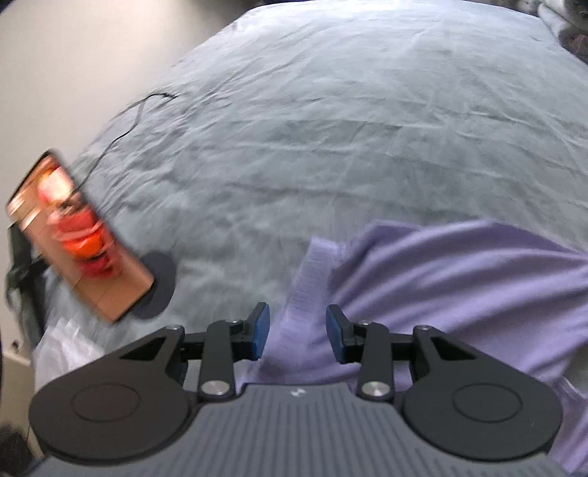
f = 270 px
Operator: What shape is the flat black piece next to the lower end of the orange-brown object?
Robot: It looks round, like a disc.
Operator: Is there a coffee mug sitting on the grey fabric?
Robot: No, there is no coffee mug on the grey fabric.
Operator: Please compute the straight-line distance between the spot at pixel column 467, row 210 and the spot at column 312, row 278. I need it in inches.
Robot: 5.9
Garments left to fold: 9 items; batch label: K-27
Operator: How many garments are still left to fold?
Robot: 9 items
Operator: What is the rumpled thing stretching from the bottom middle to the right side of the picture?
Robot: A piece of purple cloth
